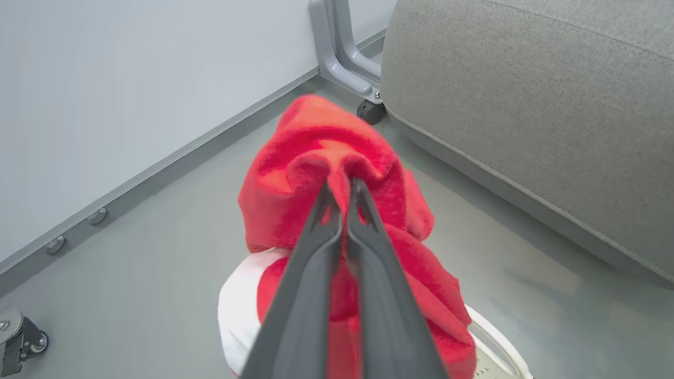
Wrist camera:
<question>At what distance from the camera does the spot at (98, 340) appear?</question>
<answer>~0.449m.</answer>
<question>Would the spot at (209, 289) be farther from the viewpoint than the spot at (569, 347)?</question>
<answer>Yes.</answer>
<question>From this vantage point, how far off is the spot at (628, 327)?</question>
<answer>~0.392m.</answer>
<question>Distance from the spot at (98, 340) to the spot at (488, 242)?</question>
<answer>~0.616m.</answer>
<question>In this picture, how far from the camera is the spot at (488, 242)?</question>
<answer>~0.484m.</answer>
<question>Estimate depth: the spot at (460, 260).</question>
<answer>~0.471m.</answer>
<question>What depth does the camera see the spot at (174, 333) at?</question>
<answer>~0.448m.</answer>
